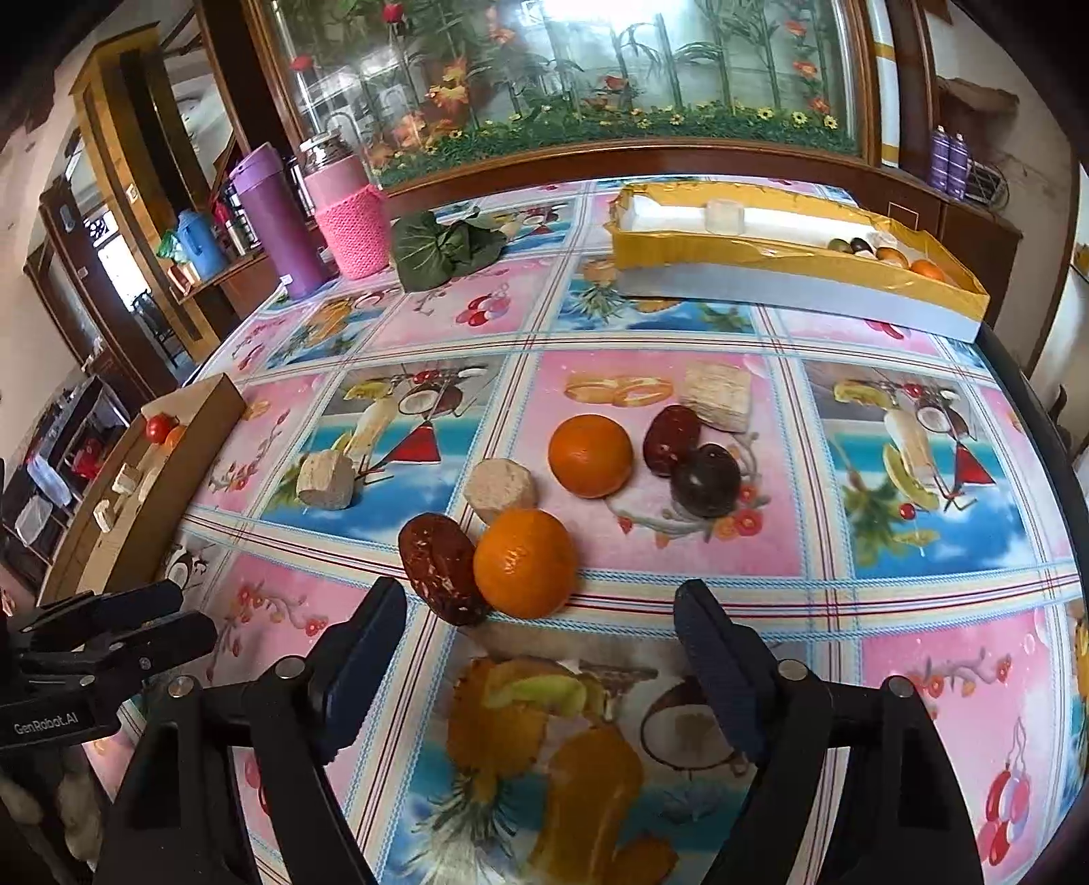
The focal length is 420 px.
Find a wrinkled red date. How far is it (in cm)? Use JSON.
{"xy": [440, 569], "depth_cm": 13.4}
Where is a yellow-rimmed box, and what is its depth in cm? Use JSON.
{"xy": [783, 286], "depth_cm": 20.9}
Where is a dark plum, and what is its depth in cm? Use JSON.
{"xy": [706, 480], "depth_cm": 14.0}
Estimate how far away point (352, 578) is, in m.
0.17
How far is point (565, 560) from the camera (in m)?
0.13
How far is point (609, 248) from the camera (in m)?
0.32
